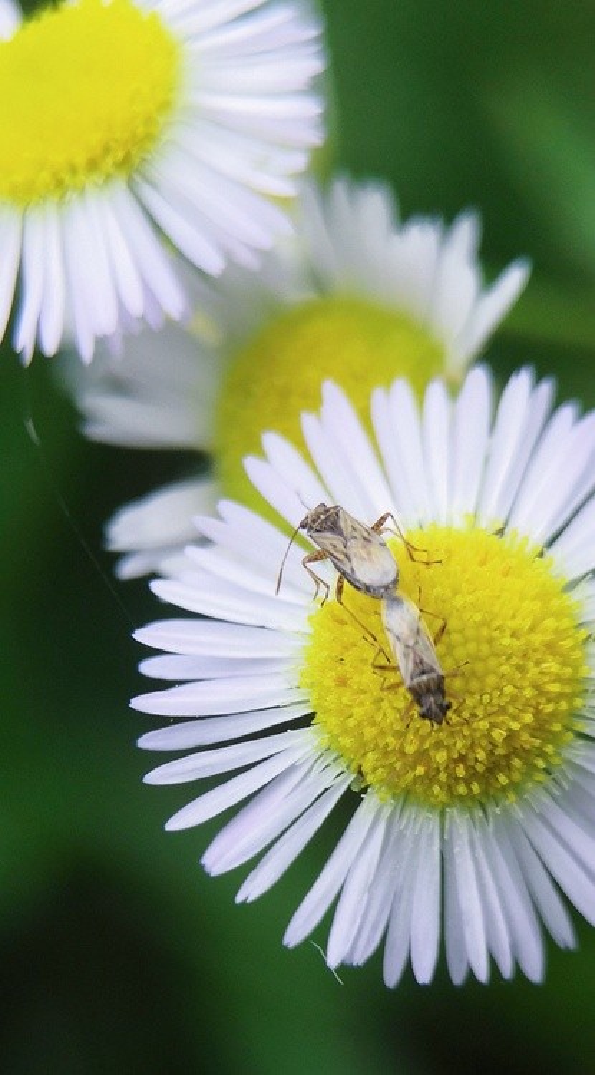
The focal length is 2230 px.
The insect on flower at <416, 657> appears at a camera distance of 6.1 centimetres.
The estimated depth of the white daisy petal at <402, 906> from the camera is 6.5 centimetres.
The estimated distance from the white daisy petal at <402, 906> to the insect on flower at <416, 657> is 0.9 centimetres.
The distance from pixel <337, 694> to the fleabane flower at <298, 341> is 1.8 centimetres.
